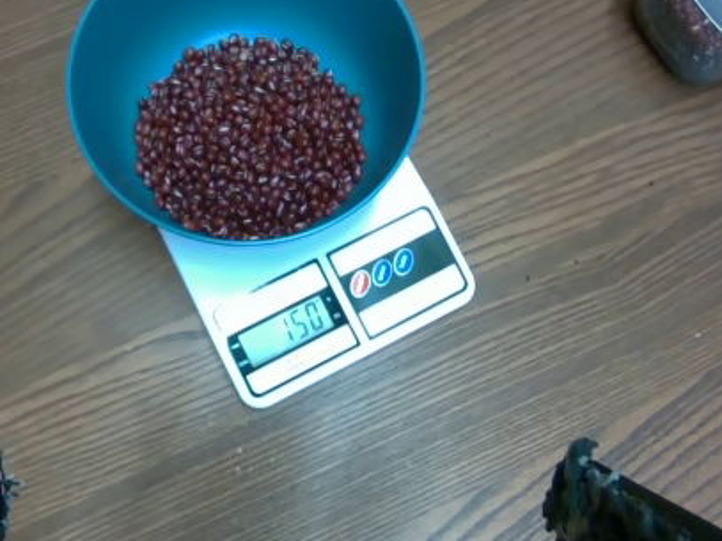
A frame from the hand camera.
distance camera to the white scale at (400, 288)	34.2 centimetres
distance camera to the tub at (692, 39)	37.9 centimetres
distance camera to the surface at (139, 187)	29.4 centimetres
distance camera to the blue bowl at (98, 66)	27.5 centimetres
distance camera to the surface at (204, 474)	31.8 centimetres
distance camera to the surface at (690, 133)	41.3 centimetres
